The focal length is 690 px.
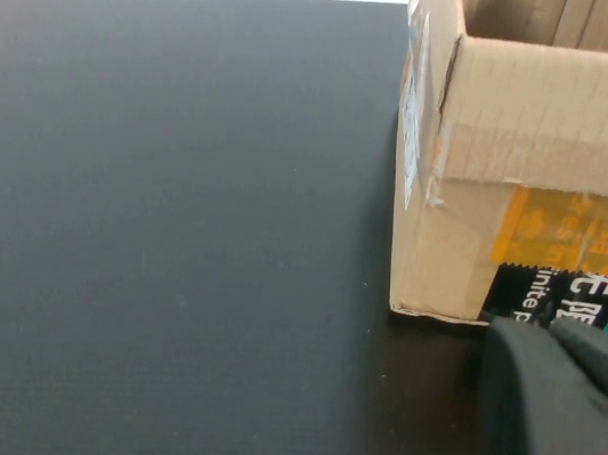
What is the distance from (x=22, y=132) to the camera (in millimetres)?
411

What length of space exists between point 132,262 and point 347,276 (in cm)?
10.4

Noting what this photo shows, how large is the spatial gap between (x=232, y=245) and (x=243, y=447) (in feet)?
0.37

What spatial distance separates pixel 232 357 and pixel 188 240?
0.257 ft

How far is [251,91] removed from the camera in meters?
0.46

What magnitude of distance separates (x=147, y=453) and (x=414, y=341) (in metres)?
0.12

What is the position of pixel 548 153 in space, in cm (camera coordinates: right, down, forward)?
(8.2, -2.5, 23.8)

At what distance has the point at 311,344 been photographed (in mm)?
302

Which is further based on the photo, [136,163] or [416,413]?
[136,163]

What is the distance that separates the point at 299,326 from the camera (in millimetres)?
310

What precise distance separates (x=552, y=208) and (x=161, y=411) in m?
0.17

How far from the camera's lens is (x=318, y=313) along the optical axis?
12.47 inches

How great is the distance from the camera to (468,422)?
278mm

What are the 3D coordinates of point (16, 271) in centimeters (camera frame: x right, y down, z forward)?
(-13.6, 2.1, 32.4)

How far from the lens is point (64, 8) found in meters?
0.54

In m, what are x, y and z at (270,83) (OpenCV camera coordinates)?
(-0.023, -0.098, 0.471)

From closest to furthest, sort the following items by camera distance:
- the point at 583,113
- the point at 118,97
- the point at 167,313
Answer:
the point at 583,113 → the point at 167,313 → the point at 118,97

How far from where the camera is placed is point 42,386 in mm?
278

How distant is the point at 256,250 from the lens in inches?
13.60

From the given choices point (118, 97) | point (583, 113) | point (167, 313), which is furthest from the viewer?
point (118, 97)

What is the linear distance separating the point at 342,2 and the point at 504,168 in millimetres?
375

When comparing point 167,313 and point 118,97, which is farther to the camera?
point 118,97
